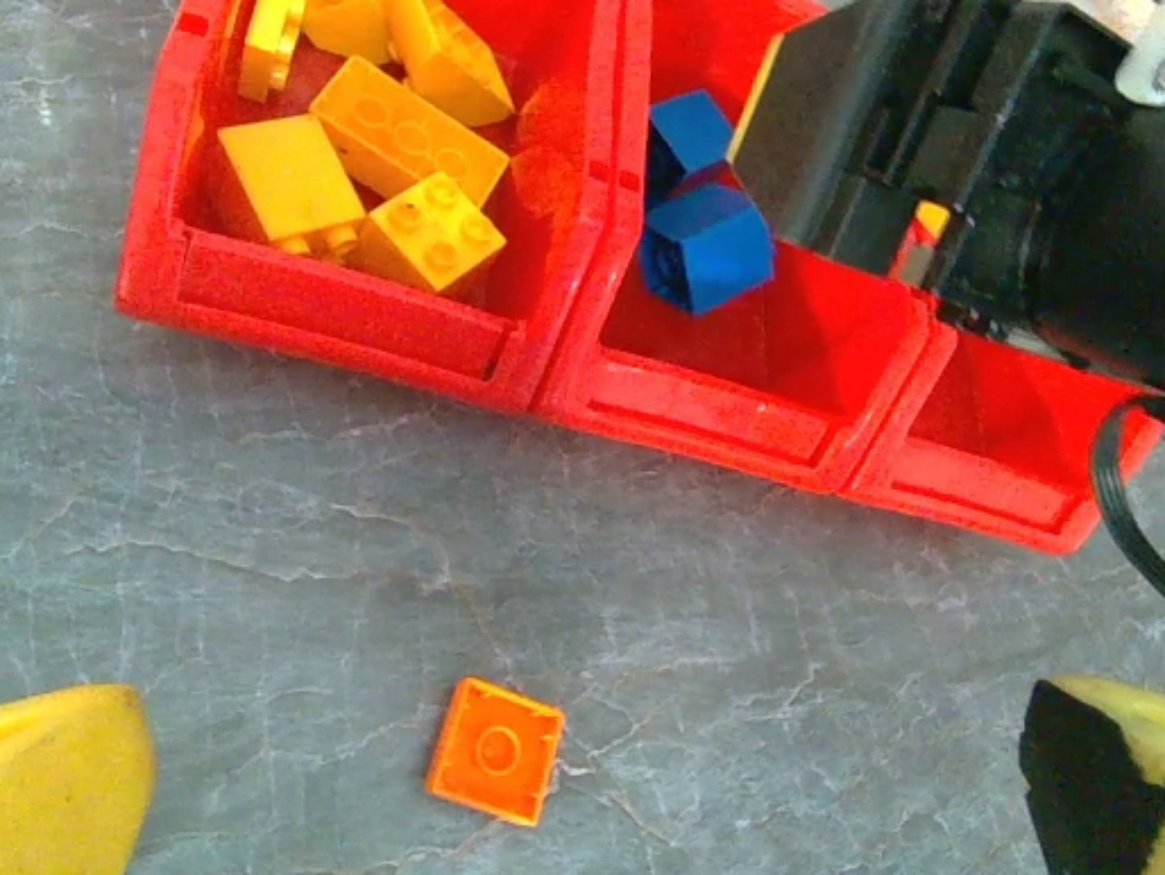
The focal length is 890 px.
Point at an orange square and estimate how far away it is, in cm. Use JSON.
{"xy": [495, 751], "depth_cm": 25.2}
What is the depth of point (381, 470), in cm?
27.9
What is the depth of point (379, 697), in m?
0.253
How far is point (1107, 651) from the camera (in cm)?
39.1
